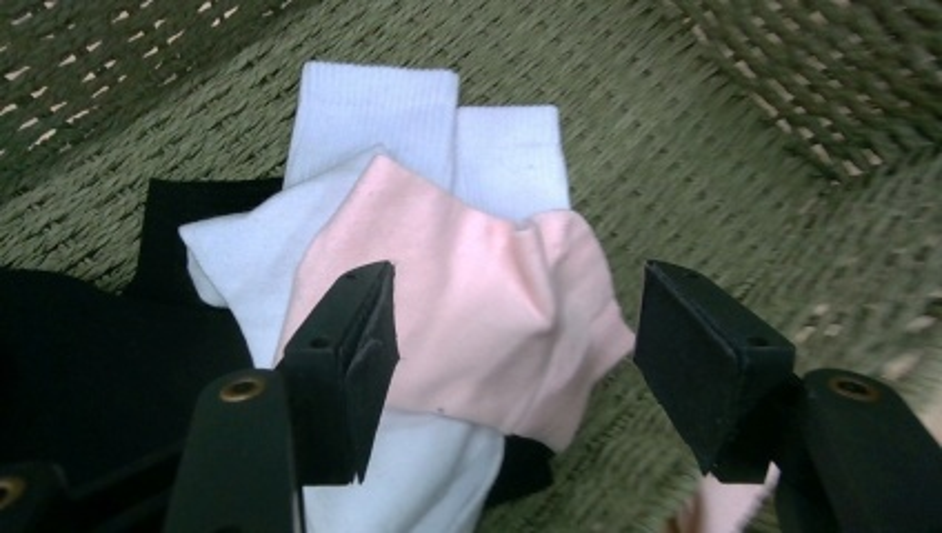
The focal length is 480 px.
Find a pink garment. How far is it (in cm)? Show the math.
Pixel: (514, 334)
Edge pixels: (433, 412), (492, 216)
Size in pixels = sqrt((492 - 433)**2 + (412 - 216)**2) = 205 px
True size ~ 7.5 cm
Depth = focal length * true size / size in pixels = 480 * 7.5 / 205 = 17.6 cm
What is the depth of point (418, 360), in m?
0.167
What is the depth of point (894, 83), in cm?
19.8
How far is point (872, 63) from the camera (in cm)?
19.9
